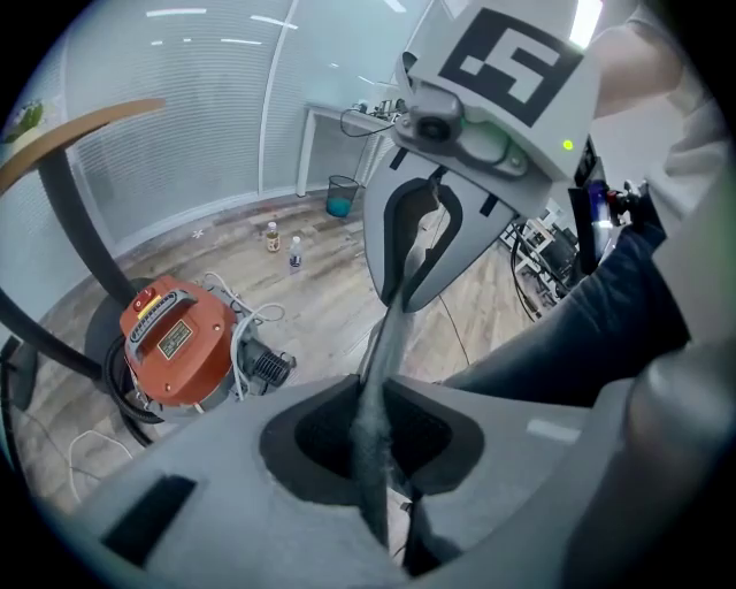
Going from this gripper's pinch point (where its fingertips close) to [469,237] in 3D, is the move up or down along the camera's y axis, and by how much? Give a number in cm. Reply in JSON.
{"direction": "up", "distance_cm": 8.6}

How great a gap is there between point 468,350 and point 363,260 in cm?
87.6

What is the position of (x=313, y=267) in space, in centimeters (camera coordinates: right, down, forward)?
(-30.2, -12.4, 93.3)

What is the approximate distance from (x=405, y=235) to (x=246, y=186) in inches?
56.44

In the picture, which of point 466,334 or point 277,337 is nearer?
point 277,337

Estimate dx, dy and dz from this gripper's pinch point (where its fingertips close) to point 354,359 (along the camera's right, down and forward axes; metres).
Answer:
(-0.064, 0.247, 0.603)

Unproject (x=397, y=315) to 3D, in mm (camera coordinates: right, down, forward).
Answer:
(21, 18, 120)

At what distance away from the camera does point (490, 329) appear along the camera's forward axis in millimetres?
1154

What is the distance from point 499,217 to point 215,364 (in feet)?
1.208

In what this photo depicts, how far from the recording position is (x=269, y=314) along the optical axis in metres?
0.694

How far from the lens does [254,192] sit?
3.531 feet

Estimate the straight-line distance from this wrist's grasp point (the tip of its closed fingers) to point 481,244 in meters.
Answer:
0.103

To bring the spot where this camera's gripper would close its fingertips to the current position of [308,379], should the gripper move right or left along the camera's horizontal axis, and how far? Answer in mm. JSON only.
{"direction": "left", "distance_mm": 233}

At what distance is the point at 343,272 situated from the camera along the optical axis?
989 millimetres

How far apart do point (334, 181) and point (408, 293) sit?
1.367 metres

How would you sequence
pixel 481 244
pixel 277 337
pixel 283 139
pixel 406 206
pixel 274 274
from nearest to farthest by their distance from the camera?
pixel 481 244, pixel 406 206, pixel 277 337, pixel 274 274, pixel 283 139

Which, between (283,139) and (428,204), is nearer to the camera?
(428,204)

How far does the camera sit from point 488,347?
1028 millimetres

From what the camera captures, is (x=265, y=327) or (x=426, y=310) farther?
(x=426, y=310)

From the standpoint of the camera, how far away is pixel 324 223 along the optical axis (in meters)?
1.213

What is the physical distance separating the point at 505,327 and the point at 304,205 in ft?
6.517

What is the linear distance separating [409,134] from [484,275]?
1.999 metres

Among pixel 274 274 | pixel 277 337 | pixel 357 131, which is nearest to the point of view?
pixel 277 337

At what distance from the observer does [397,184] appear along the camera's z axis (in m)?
0.104

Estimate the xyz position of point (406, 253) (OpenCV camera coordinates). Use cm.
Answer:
(3.2, -3.0, 14.1)

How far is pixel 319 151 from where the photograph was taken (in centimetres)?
120.1

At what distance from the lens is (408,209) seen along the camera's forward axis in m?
0.126
